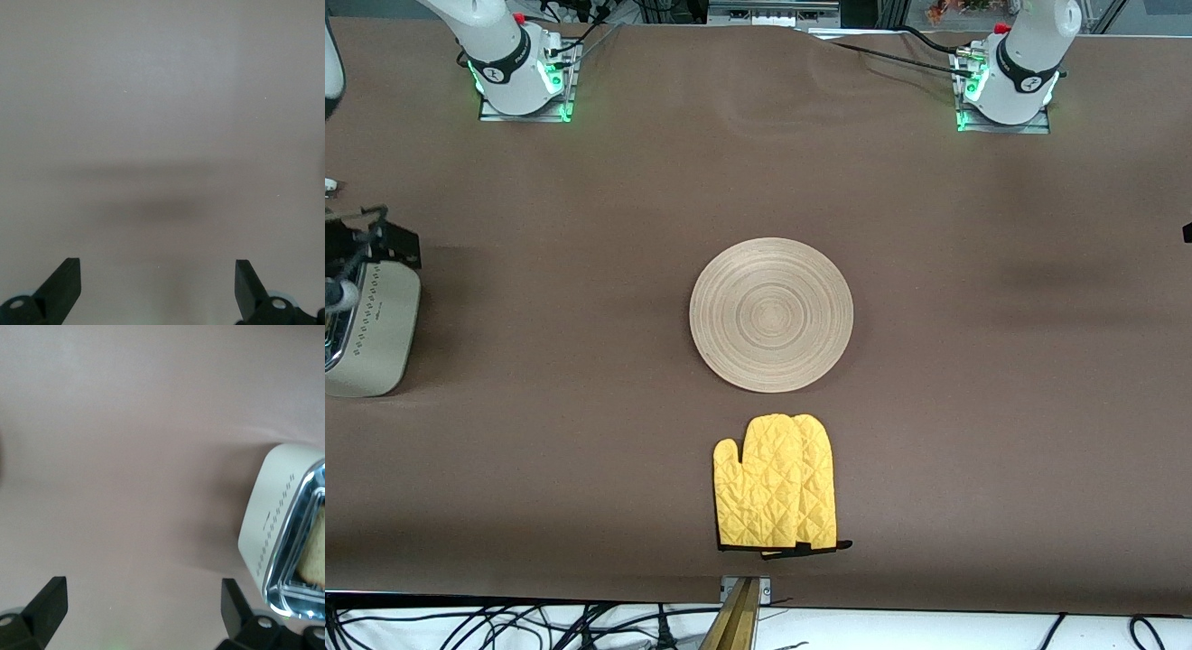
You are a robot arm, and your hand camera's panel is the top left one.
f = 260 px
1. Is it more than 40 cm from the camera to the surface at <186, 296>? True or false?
true
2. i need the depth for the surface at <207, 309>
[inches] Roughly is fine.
Maybe 24 in.
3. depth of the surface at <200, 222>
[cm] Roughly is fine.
Around 57 cm.
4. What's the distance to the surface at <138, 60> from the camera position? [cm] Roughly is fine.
51 cm from the camera.
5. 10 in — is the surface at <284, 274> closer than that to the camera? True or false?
false
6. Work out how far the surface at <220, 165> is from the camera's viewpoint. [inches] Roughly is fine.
22 in, roughly.
